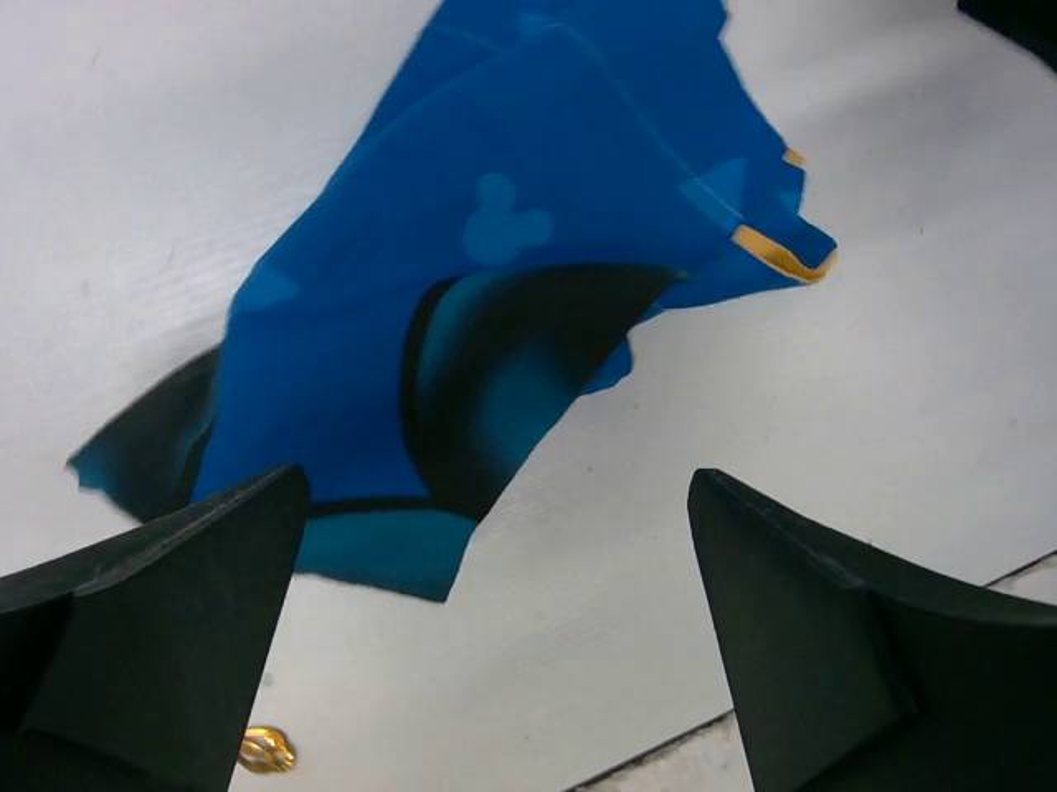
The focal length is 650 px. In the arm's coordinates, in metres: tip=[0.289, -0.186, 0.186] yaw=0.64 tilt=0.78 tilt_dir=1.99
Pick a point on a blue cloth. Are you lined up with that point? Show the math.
Blue cloth: at (567, 172)
Spot straight below the gripper: (455, 420)
Offset right in the image ≈ 0.045 m
Offset up in the image ≈ 0.095 m
Image right, in the arm's axes = (cos(yaw), sin(yaw)) = (cos(0.64), sin(0.64)) = (0.802, 0.597)
Image up, in the arm's axes = (-sin(yaw), cos(yaw)) = (-0.597, 0.802)
Move = offset right × image right + offset up × image up = 0.045 × (0.802, 0.597) + 0.095 × (-0.597, 0.802) = (-0.021, 0.103) m
Target = tip + move = (0.289, -0.186) + (-0.021, 0.103) = (0.268, -0.083) m
Distance to move = √((-0.021)² + 0.103²) = 0.105 m
Lined up (within 0.02 m)? 0.105 ≥ 0.02, so no
